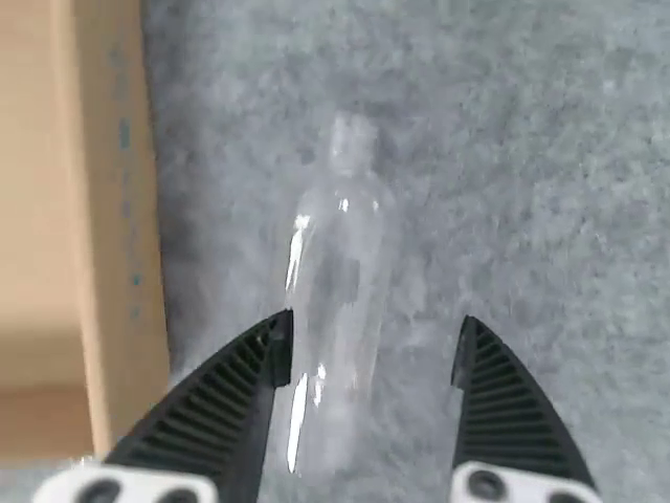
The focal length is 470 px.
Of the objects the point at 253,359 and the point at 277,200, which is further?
the point at 277,200

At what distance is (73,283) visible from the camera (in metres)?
0.184

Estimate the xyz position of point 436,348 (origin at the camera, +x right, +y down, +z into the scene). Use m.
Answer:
(0.037, 0.038, 0.188)

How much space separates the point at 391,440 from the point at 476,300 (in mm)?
67

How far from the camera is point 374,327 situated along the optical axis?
0.612ft

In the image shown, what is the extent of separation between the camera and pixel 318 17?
170 mm

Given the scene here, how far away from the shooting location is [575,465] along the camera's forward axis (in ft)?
0.263

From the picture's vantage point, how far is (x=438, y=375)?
0.622 feet

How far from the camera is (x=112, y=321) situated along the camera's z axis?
13.9 cm

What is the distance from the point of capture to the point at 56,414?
17.1 centimetres

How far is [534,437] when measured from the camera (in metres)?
0.087

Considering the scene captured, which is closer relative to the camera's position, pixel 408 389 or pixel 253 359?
pixel 253 359

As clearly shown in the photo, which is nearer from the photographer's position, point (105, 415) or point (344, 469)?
point (105, 415)

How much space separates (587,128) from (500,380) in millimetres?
118

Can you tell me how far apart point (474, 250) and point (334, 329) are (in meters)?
0.063

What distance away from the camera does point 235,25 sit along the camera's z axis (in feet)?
0.559

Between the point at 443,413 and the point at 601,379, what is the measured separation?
0.065 m

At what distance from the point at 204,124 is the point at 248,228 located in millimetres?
42

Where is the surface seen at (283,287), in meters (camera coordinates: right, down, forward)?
(-0.024, 0.014, 0.184)

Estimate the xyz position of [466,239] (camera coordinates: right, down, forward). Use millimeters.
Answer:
(47, -5, 182)

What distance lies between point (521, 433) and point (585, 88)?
0.456 ft
